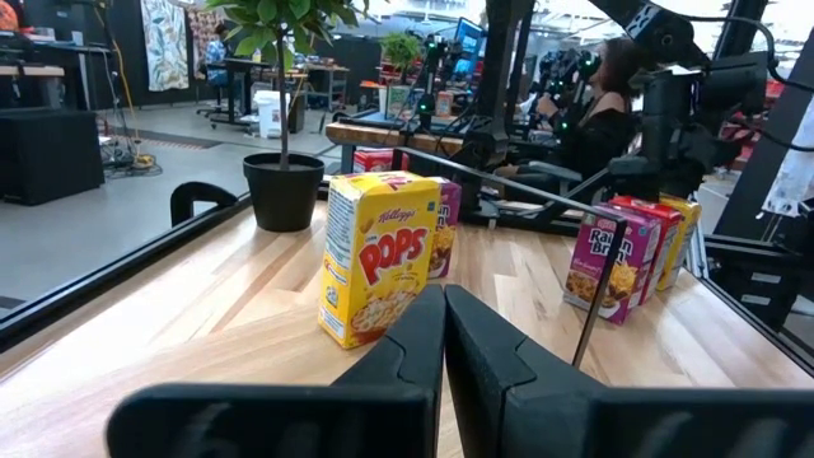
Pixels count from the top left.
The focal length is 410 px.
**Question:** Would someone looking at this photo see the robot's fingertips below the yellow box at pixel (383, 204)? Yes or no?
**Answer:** Yes.

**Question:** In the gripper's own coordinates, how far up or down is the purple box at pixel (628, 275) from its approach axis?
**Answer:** The gripper's vertical error to the purple box at pixel (628, 275), expressed in its own frame, is 6 in down.

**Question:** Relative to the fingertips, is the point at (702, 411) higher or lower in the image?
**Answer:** The point at (702, 411) is lower in the image.

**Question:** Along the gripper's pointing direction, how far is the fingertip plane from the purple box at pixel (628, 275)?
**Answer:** Around 13 in to go.

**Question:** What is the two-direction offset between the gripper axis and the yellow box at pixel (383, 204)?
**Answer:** It's 1 in left and 1 in down in the gripper's frame.

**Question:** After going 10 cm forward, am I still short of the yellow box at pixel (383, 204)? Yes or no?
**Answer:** Yes.

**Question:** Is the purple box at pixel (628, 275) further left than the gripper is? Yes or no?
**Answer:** No.

